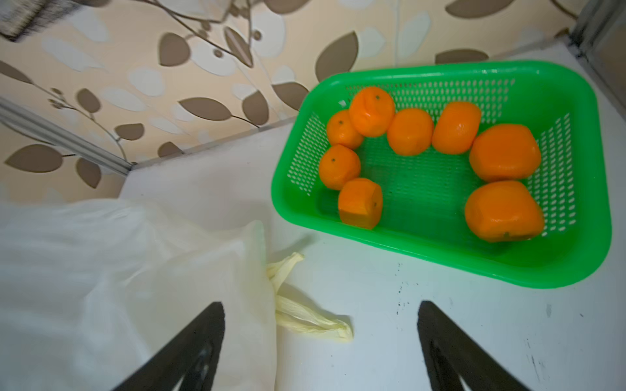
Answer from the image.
In mm, how far is the oranges from the fingertips along x, y and z, given camera axes x right, y down, z forward? Positive values mean it lies in that axis's positive direction from the fingertips. -> [145, -139, 254]
